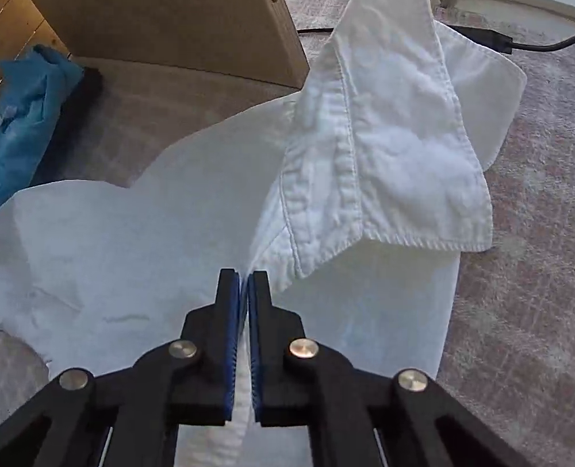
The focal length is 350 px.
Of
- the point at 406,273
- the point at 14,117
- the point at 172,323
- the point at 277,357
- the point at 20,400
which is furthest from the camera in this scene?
the point at 14,117

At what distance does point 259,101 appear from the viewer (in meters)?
0.27

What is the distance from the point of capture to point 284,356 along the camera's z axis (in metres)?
0.08

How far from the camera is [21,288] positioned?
286 millimetres

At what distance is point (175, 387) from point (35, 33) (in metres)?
0.74

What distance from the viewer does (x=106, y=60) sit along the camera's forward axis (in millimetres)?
433

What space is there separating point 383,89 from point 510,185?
0.10 metres

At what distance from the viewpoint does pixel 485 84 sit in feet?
0.62

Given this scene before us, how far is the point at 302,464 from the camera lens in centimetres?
17.5

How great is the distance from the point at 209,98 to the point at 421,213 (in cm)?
22.5

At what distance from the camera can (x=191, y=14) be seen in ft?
0.76

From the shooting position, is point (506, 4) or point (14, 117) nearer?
point (506, 4)

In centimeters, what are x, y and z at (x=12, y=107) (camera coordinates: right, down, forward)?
(-35.6, -15.6, 33.9)

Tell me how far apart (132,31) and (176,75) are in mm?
74

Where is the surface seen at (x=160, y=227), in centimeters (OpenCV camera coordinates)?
(-9.9, -0.4, 26.7)

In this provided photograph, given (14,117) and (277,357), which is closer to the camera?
(277,357)

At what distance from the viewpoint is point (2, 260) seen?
30.1 cm

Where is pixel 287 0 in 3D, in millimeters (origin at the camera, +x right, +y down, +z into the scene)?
(6, -233, 303)

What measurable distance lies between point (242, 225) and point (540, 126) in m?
0.21

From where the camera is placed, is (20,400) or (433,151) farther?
(20,400)

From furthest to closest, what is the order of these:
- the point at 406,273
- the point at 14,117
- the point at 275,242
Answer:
the point at 14,117 → the point at 406,273 → the point at 275,242

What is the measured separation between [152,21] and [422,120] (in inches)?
10.35

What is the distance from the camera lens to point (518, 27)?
19.2 cm
